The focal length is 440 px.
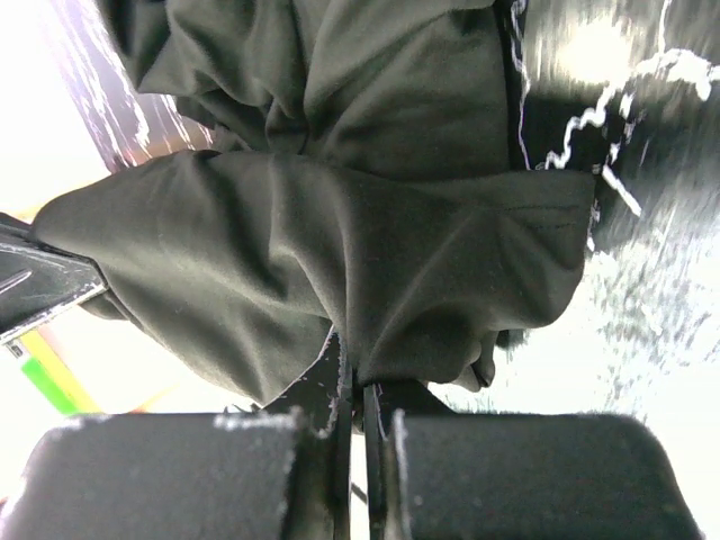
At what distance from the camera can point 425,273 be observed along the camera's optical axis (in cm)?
12.5

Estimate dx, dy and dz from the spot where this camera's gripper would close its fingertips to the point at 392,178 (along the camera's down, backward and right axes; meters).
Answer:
(-0.056, -0.020, 0.012)

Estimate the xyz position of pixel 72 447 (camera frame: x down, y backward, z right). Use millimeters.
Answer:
(13, -32, -21)

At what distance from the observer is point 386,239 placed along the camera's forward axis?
0.425 feet

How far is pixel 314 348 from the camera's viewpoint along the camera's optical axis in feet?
0.559

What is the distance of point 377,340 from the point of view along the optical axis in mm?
109

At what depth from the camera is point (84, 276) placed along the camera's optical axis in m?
0.205

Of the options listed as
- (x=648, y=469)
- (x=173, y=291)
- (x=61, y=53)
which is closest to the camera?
(x=648, y=469)

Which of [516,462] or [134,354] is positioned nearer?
[516,462]

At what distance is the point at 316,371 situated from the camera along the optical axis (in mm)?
99

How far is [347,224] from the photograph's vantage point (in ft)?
0.430

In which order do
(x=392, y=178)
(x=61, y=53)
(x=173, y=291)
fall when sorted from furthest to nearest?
(x=61, y=53), (x=173, y=291), (x=392, y=178)

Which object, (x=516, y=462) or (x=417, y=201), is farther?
(x=417, y=201)

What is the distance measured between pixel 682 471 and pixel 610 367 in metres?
0.163

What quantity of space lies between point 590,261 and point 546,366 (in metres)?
0.064

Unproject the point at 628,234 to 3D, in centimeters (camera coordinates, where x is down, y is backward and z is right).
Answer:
(-1.3, -14.0, 8.5)

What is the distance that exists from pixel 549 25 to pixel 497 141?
3.6cm

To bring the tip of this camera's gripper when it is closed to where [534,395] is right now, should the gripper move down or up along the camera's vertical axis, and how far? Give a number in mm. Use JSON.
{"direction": "down", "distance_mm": 40}

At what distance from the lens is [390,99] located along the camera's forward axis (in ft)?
0.503

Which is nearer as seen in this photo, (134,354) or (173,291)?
(173,291)

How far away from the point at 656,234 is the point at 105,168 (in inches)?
26.33

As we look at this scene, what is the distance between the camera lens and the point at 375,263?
4.86 inches

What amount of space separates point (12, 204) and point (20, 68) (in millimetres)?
172

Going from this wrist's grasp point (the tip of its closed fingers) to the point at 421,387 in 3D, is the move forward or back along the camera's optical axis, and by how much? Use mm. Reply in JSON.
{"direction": "back", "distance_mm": 60}

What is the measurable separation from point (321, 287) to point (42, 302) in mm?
158

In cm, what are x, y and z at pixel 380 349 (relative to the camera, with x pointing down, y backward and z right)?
(1.8, -10.7, 0.4)

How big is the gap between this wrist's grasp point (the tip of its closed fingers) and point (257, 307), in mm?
50
